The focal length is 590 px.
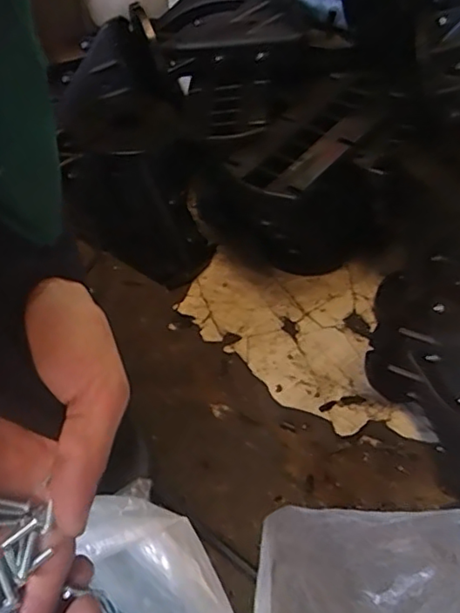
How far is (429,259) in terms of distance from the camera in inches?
25.66

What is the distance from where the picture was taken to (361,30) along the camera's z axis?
0.718 m

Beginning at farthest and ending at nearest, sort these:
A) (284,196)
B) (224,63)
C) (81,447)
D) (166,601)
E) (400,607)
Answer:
(224,63), (284,196), (166,601), (400,607), (81,447)

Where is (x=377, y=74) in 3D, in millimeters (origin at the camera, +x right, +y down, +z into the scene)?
(159, -255, 682)

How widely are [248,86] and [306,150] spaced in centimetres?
11.3

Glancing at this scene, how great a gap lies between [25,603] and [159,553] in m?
0.126

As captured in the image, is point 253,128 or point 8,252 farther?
point 253,128

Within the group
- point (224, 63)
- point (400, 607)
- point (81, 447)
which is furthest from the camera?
point (224, 63)

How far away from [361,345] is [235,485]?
0.214 meters

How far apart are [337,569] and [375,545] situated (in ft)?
0.086

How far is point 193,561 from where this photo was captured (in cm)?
34.7

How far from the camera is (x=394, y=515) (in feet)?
0.983

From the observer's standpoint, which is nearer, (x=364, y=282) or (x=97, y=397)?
(x=97, y=397)

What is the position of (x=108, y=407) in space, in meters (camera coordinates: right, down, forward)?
(-0.053, 0.044, 0.248)

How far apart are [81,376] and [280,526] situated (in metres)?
0.134

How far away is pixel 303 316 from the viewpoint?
26.37 inches

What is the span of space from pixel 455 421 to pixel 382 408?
0.250ft

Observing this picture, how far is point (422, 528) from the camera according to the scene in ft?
1.004

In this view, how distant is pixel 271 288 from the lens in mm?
692

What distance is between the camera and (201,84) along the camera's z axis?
2.209ft

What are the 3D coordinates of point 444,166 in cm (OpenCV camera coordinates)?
(19.5, -12.9, 57.8)

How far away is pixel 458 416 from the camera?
0.523 meters

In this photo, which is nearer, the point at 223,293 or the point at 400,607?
the point at 400,607
